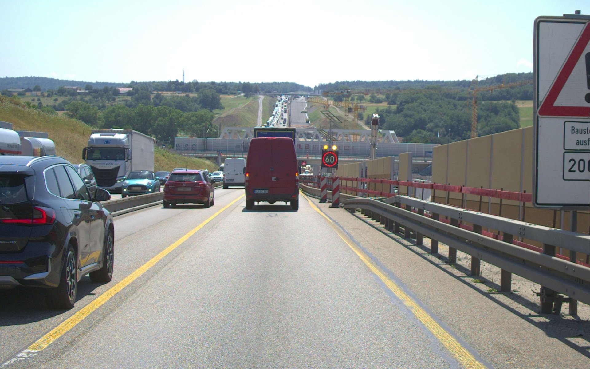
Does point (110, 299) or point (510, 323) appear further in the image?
point (110, 299)

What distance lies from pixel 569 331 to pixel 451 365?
2367 millimetres

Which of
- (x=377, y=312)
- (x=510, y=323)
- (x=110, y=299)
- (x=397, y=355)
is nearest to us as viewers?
(x=397, y=355)

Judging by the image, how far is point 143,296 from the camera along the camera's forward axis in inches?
484

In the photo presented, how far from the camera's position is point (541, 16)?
439 inches

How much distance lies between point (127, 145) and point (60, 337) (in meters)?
57.0

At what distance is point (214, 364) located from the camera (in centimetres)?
820

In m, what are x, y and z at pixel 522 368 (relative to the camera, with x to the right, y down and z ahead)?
(1.78, 1.45, 8.17)

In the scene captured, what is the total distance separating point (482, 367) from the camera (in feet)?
26.9

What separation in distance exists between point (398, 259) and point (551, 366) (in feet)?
31.3

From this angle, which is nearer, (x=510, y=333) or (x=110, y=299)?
(x=510, y=333)

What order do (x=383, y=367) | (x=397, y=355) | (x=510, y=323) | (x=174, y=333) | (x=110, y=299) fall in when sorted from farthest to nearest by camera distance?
(x=110, y=299) → (x=510, y=323) → (x=174, y=333) → (x=397, y=355) → (x=383, y=367)

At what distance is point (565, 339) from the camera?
31.8 ft

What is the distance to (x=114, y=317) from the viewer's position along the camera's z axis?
10538 mm

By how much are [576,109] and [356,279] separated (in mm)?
4645

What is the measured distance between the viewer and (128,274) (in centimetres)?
1493

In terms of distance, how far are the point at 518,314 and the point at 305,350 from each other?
3.37m

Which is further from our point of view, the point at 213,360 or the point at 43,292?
the point at 43,292

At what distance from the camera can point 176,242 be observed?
68.8 feet

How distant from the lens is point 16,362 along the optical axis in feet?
26.5

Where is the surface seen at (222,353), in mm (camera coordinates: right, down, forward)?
(-586, 1408, 8672)

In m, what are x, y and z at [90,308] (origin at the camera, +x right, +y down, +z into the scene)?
(-2.15, 1.35, 11.19)

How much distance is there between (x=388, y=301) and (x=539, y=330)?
2.36m
